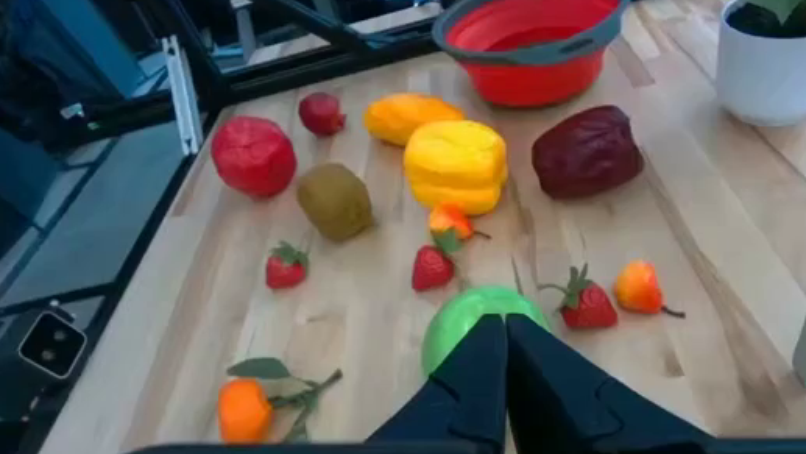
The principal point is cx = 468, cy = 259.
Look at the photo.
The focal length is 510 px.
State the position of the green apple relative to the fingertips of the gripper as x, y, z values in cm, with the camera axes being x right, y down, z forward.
(0.5, 0.6, 17.5)
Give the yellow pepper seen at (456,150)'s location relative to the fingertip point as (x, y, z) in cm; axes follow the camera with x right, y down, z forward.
(-1.8, -10.0, 29.2)
